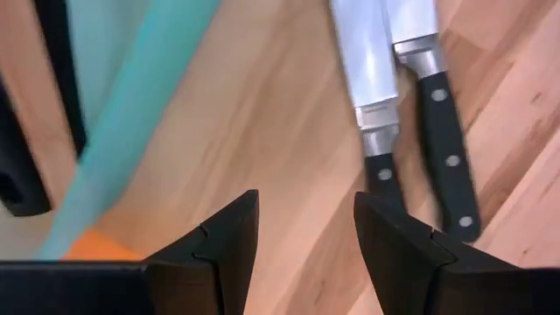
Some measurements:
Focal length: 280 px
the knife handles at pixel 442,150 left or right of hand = Right
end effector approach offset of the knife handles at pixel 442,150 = 0.048 m
